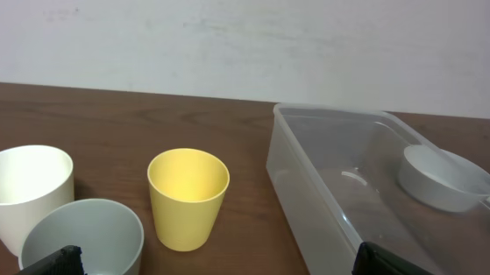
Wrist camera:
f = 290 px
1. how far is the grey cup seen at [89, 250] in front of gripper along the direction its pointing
11.1 cm.
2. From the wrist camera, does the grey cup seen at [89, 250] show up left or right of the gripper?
From what I can see, left.
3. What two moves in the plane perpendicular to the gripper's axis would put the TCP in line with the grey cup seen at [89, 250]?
The gripper should go 10.5 cm left and 10.4 cm down.
